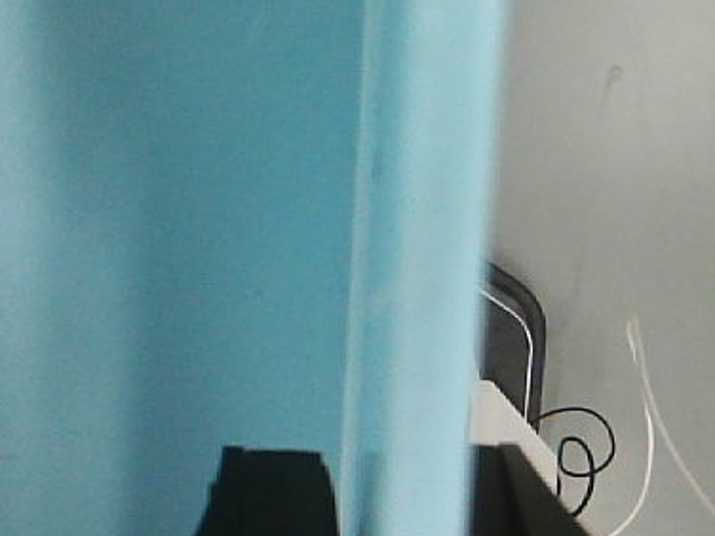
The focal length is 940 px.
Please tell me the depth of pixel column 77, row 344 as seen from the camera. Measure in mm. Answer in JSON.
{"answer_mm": 220}

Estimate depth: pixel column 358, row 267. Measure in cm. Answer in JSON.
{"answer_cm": 22.3}

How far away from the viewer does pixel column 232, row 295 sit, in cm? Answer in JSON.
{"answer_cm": 22.7}

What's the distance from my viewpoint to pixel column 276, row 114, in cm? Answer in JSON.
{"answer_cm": 22.2}

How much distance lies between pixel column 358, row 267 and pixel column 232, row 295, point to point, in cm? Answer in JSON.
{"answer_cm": 3.1}

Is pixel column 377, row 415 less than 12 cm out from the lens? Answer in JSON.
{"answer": true}

